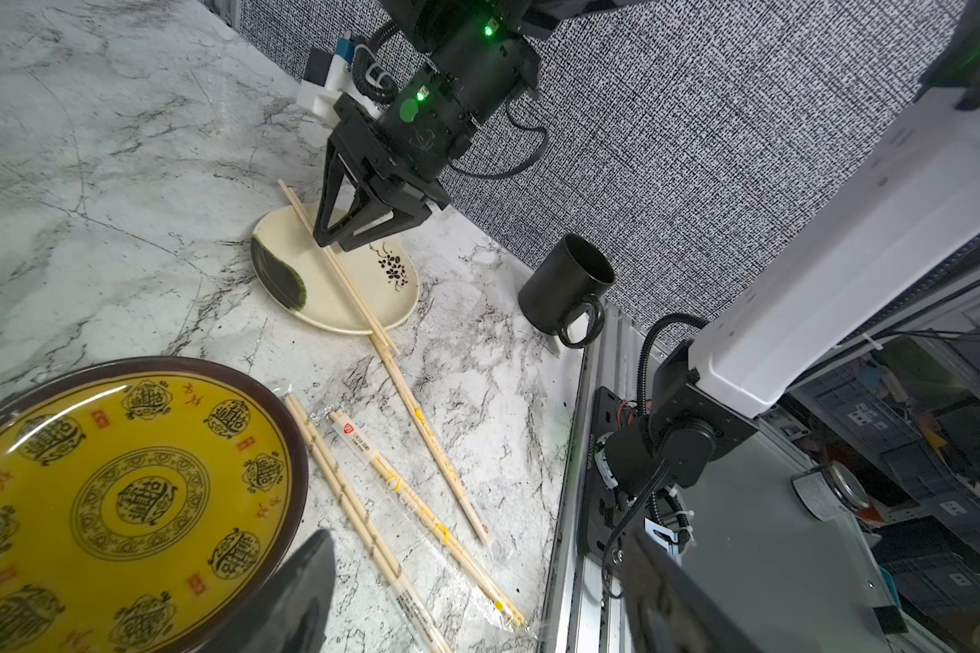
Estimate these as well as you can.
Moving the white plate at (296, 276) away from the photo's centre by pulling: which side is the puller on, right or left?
left

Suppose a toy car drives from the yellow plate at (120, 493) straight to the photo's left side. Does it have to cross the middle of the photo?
no

